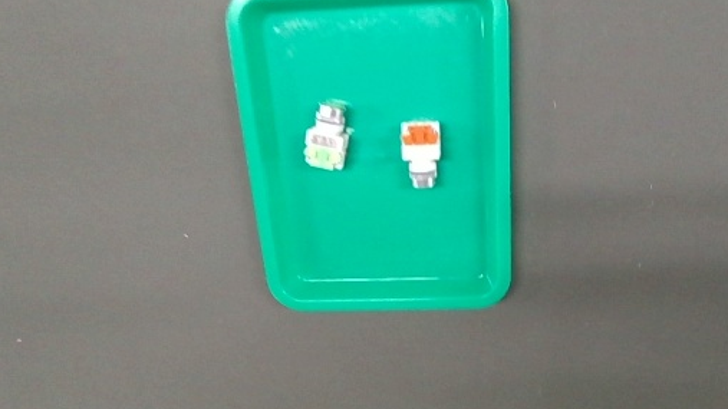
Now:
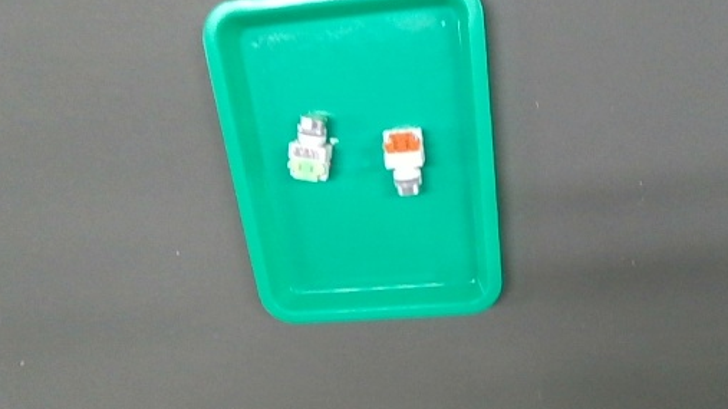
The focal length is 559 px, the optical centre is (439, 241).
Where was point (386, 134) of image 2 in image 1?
[405, 126]
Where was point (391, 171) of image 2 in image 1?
[407, 163]
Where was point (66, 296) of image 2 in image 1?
[69, 274]
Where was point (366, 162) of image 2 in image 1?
[383, 153]
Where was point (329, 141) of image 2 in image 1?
[346, 130]
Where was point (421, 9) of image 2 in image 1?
[446, 3]
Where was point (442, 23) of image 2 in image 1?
[466, 19]
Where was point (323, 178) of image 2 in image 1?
[339, 167]
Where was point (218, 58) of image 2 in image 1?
[241, 41]
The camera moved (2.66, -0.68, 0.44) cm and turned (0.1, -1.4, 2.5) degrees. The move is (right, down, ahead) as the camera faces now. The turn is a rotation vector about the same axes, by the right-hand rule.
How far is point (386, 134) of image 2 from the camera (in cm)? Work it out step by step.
In image 1: (405, 126)
Lens distortion: small
Corrected for the turn = (405, 126) rotated by (-0.1, 1.4, -2.5) degrees = (414, 128)
Parallax in x = 414 - 386 = 28 px
Pixels from centre = 414 - 439 = -25 px
Depth = (focal length * move right - pixels from centre * move ahead) / parallax = (559 * 2.66 - (-25) * 0.44) / 28 = (1486.94 - (-11)) / 28 = 1497.94 / 28 = 53.5 cm
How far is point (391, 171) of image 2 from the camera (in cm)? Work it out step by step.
In image 1: (407, 163)
Lens distortion: small
Corrected for the turn = (407, 163) rotated by (-0.1, 1.4, -2.5) degrees = (417, 165)
Parallax in x = 417 - 391 = 26 px
Pixels from centre = 417 - 439 = -22 px
Depth = (focal length * move right - pixels from centre * move ahead) / parallax = (559 * 2.66 - (-22) * 0.44) / 26 = (1486.94 - (-9.68)) / 26 = 1496.62 / 26 = 57.6 cm
